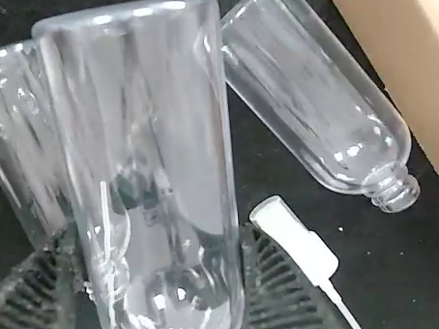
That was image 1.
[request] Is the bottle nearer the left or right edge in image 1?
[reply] right
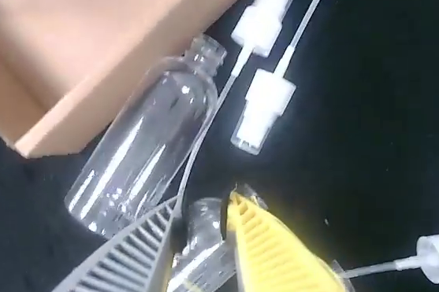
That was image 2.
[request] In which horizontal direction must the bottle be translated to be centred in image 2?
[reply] right
